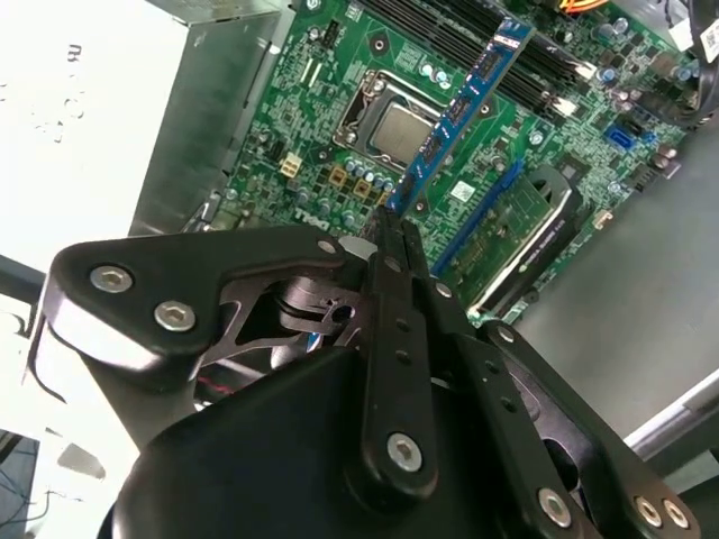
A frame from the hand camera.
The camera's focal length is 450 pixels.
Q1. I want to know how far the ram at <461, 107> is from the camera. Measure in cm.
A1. I'd say 17 centimetres.

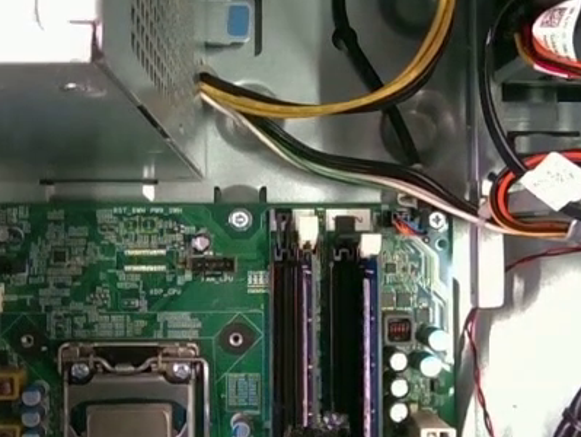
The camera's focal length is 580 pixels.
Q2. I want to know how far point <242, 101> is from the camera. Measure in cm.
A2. I'd say 19 centimetres.

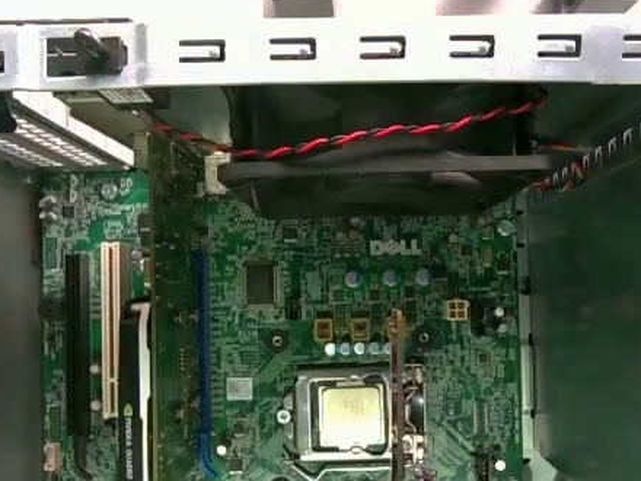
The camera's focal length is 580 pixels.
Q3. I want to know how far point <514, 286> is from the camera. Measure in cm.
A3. I'd say 29 centimetres.

